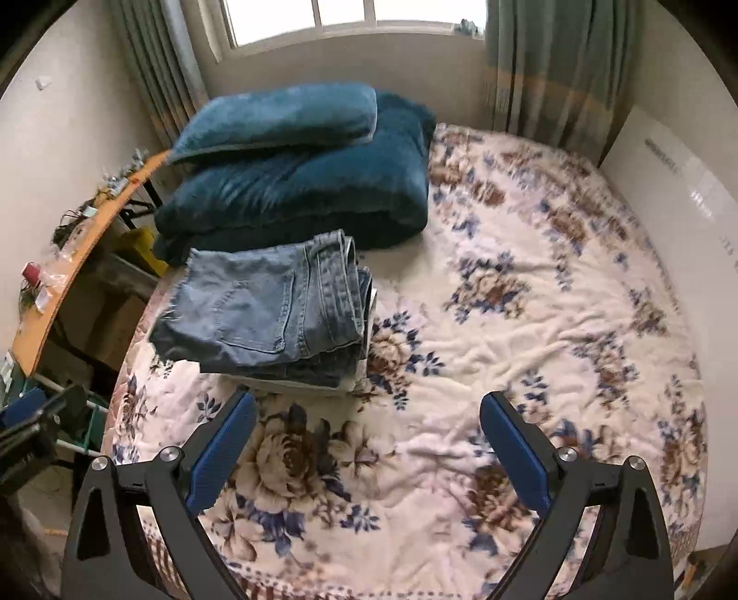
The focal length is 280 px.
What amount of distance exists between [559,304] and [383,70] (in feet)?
4.396

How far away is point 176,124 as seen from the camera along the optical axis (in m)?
1.164

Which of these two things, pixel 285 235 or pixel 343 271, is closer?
pixel 343 271

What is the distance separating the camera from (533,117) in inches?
39.73

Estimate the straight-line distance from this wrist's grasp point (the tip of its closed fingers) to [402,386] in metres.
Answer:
0.423

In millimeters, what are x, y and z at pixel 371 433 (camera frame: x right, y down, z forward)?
(8, 219, 483)

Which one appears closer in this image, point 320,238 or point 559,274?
point 320,238

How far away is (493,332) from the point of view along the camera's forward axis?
57.7 cm

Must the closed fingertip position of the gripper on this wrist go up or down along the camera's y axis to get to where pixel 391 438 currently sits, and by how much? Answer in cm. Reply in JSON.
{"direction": "down", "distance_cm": 19.0}

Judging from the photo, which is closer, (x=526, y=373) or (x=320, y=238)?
(x=320, y=238)

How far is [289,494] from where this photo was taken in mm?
427

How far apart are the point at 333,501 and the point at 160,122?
6.890 ft

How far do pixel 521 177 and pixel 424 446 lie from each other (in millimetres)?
971

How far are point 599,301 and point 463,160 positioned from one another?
0.690 m

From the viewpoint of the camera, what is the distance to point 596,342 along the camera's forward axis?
1.750 feet

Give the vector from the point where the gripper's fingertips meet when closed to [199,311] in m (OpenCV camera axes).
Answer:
(-0.261, -0.037, 0.254)

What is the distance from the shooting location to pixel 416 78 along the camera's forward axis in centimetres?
105.8

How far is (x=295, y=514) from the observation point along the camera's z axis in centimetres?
40.3

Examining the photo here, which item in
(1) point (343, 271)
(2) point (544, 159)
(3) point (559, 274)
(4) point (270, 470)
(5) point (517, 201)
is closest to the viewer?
(1) point (343, 271)

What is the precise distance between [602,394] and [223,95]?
2.164 meters

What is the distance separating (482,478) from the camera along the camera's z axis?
0.419 metres

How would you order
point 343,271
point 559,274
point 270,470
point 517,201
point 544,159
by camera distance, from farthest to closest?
1. point 544,159
2. point 517,201
3. point 559,274
4. point 270,470
5. point 343,271

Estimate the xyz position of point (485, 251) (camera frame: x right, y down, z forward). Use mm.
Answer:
(314, -161, 693)

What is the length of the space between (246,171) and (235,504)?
814 mm

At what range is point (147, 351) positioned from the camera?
643 millimetres

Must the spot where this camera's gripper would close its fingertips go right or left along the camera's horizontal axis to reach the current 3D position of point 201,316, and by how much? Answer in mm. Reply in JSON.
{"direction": "left", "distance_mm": 254}

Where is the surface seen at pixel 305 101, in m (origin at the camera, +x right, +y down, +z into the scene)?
(-0.192, -0.651, 0.684)
